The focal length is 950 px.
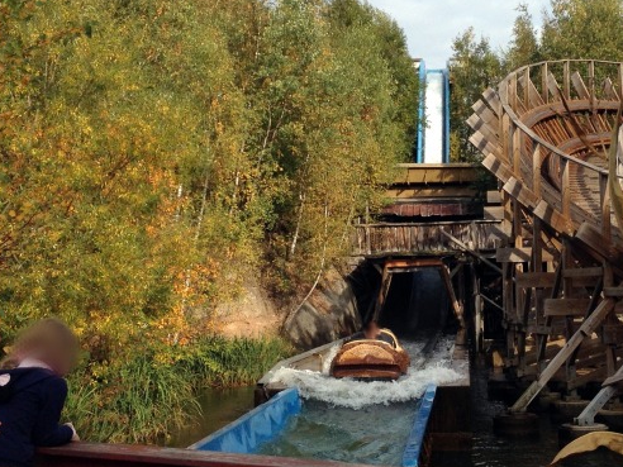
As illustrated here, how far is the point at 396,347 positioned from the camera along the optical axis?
16892mm

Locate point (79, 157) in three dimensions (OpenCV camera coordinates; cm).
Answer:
(-275, -92, 1167)

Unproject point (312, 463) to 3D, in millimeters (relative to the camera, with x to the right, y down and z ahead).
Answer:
(7, 614, 2612)

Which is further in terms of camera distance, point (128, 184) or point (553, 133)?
point (553, 133)

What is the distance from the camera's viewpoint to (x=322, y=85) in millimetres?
25654

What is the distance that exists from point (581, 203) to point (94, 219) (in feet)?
24.3

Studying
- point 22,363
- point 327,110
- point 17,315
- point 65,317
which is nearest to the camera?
point 22,363

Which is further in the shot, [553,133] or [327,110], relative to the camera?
[327,110]

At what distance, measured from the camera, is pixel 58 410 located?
318 centimetres

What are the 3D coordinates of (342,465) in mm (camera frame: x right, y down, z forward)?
(87, 606, 2553)

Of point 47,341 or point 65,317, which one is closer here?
point 47,341

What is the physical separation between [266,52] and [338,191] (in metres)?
4.33

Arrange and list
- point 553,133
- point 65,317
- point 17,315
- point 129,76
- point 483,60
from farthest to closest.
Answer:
1. point 483,60
2. point 553,133
3. point 129,76
4. point 65,317
5. point 17,315

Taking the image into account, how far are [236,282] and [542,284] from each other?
8162 millimetres

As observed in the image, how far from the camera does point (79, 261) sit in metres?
11.7

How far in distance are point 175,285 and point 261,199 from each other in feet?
29.0

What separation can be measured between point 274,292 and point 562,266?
44.2 feet

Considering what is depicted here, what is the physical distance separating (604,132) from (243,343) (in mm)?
9437

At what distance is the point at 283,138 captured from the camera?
26.0 m

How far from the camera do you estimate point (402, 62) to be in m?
47.7

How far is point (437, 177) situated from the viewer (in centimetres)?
3690

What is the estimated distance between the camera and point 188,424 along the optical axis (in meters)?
15.0

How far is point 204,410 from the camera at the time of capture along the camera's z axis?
16.6m
